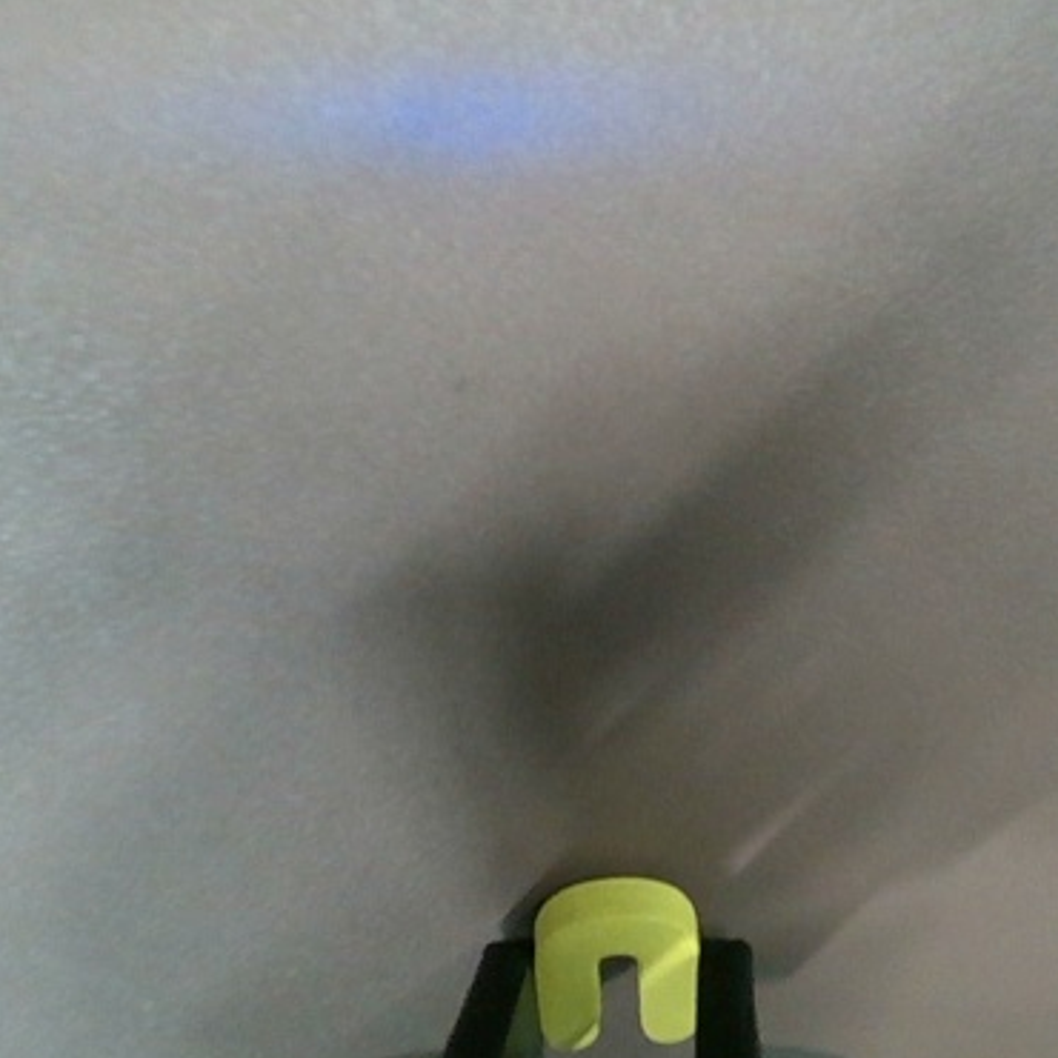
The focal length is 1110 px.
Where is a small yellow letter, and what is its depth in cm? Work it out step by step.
Location: (619, 907)
Opposite edges: (533, 965), (696, 965)
Span in the image = 696 - 533 = 163 px
Physical span ≈ 2.2 cm
Depth = focal length * physical span / span in the image = 1110 * 2.2 / 163 = 15.0 cm
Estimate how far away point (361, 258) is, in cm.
11.5
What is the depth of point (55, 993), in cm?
15.3
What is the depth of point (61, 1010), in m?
0.155
